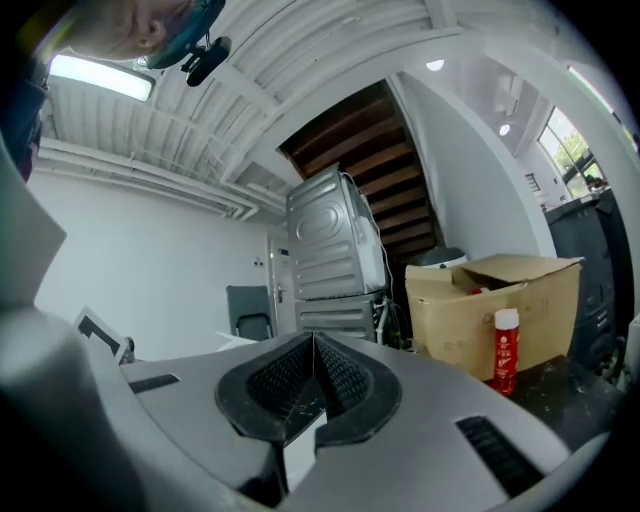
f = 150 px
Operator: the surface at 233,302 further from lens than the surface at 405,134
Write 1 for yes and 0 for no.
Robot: 1
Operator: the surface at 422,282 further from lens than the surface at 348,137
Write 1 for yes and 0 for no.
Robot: 0
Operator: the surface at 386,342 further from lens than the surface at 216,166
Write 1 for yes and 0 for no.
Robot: 0
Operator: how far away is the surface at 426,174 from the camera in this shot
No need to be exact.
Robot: Around 1.5 m.
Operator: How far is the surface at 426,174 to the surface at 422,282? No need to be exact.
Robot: Around 1.7 m.
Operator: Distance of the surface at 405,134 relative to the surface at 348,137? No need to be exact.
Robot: Around 0.6 m.
